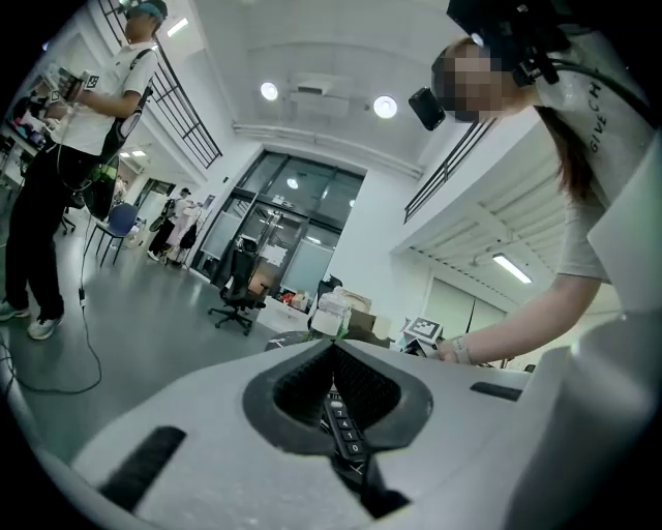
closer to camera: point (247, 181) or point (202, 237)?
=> It's point (202, 237).
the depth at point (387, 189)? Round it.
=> The depth is 3.7 metres.
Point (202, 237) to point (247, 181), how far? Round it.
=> Close to 2.1 metres.
